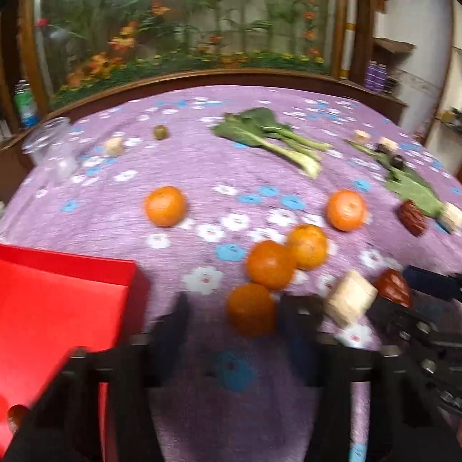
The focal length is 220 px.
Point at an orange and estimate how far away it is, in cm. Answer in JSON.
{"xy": [164, 204], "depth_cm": 16.2}
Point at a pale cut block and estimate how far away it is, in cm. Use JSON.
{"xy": [354, 294], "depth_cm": 11.2}
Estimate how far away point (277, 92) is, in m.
0.455
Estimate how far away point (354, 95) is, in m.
1.005
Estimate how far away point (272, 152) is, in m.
0.257
